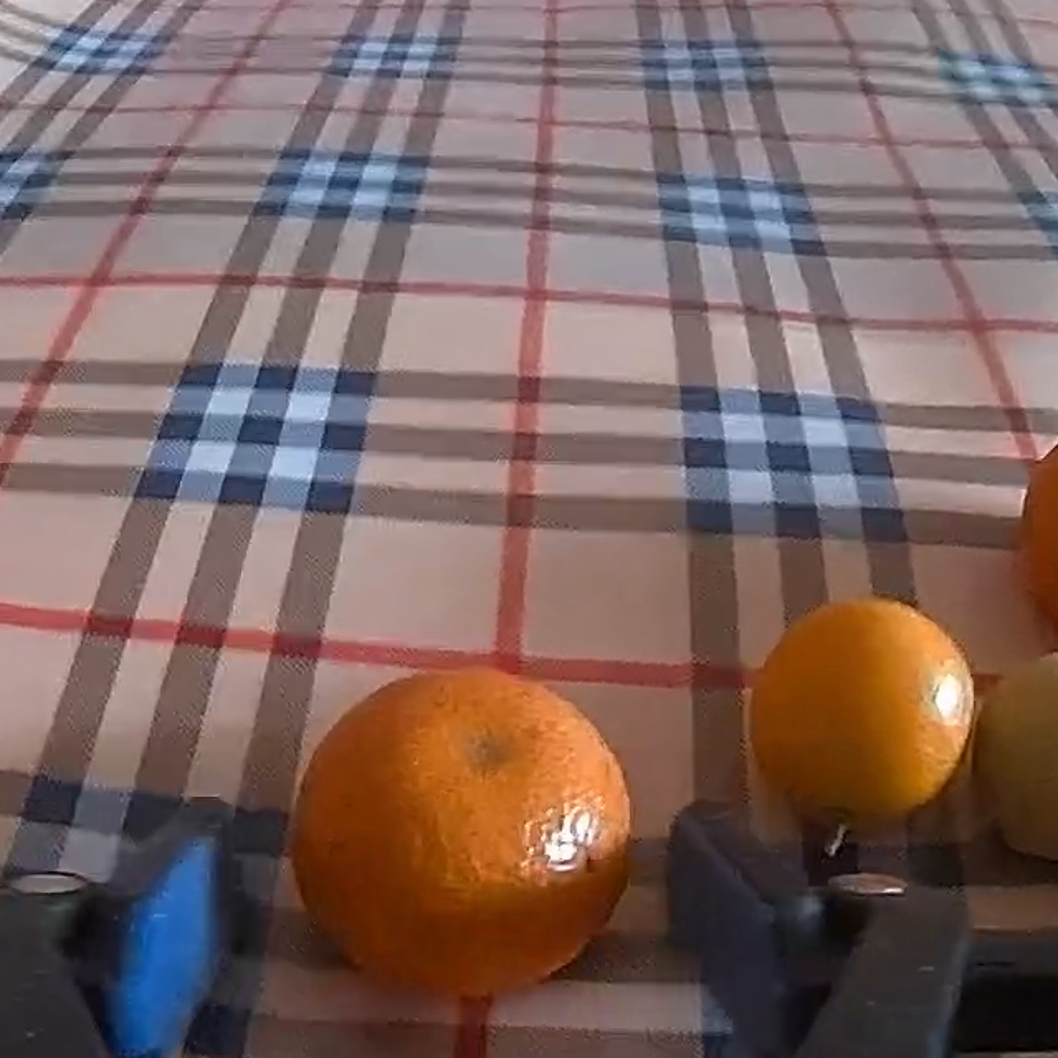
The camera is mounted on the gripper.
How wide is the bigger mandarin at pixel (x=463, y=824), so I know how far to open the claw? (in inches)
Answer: 1.6
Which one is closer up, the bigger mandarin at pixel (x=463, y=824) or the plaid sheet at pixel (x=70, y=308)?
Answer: bigger mandarin
